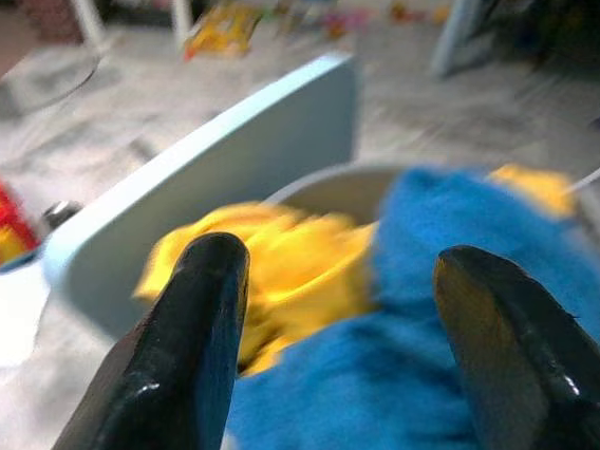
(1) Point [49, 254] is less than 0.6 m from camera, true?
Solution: yes
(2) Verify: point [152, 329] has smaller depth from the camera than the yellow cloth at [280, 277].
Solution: yes
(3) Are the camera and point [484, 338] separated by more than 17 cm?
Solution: no
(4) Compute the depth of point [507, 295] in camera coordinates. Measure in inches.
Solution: 2.9 in
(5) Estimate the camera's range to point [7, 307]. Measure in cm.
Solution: 97.5 cm
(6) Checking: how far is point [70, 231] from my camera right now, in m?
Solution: 0.294 m
